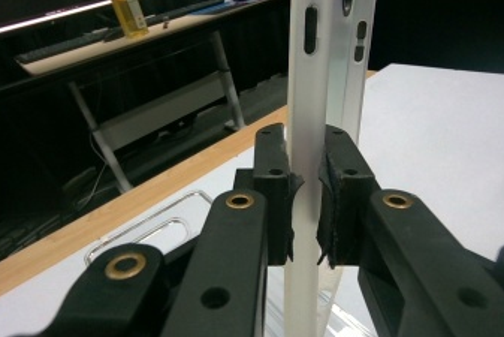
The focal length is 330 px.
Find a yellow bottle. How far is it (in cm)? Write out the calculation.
Location: (126, 3)
Endpoints: (116, 16), (140, 6)
Size in pixels = √((140 − 116)² + (16 − 6)²) = 26 px
Physical size ≈ 8.6 cm
Distance = focal length × physical size ÷ size in pixels = 330 × 8.6 ÷ 26 = 109.2 cm
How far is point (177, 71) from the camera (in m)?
1.77
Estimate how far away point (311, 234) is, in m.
0.10
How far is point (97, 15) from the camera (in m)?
1.33
